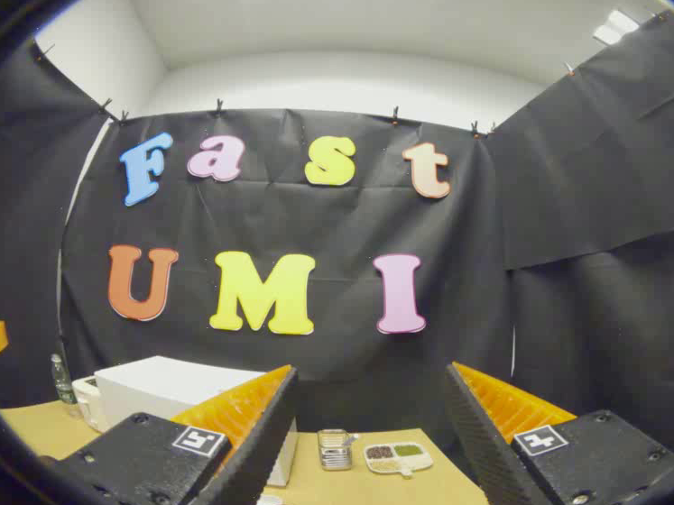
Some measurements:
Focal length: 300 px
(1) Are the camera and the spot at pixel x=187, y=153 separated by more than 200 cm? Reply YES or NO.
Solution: NO.
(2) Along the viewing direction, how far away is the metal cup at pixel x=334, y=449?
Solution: 55.2 cm.
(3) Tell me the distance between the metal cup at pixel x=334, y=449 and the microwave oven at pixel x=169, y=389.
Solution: 41.6 cm.
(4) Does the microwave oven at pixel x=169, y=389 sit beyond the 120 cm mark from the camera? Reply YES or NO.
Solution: NO.
